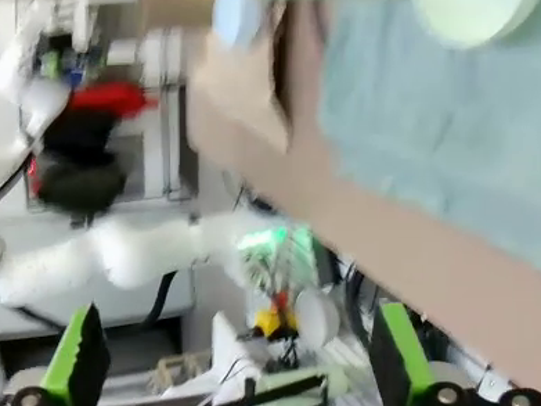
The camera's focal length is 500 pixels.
Camera distance of point [368, 301], in cm? A rough figure will do.
Answer: It's 82 cm away.
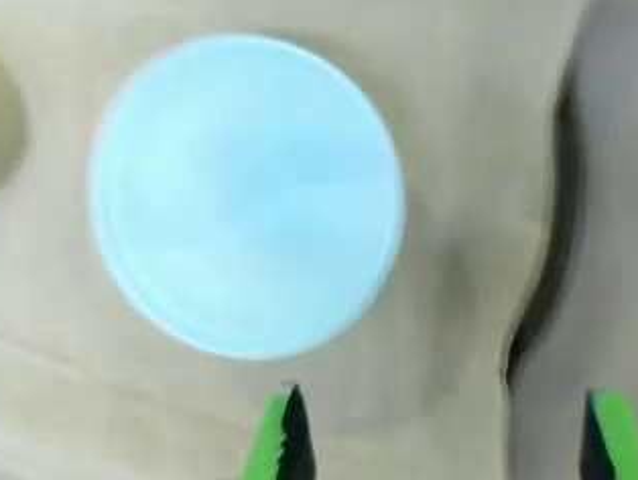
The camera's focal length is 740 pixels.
Camera distance of point [385, 326], in cm? A rough figure will do.
Answer: It's 30 cm away.
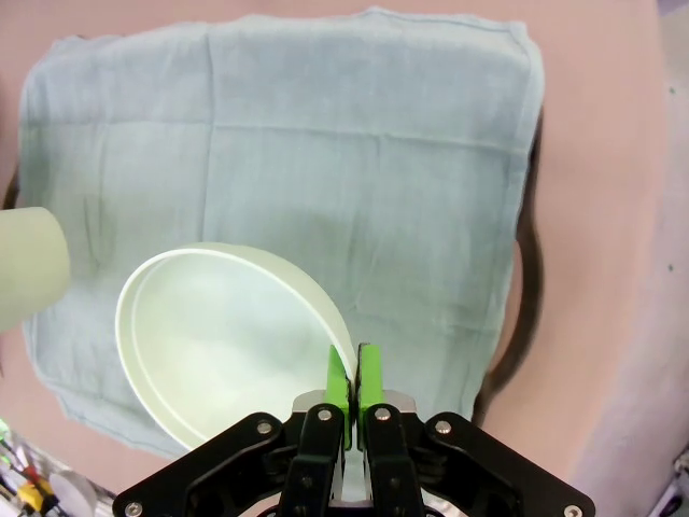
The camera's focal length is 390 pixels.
Camera distance of point [480, 135], in cm? A rough figure will do.
Answer: It's 20 cm away.
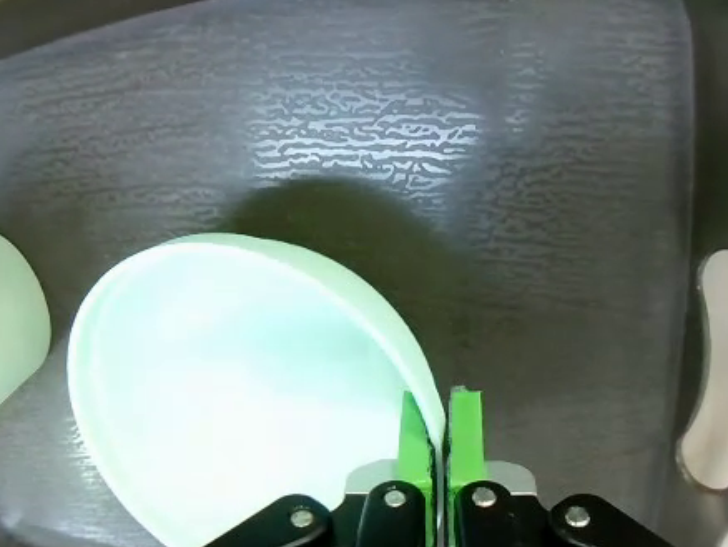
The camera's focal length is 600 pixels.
Camera distance of point [196, 10], in cm? A rough figure will do.
Answer: It's 17 cm away.
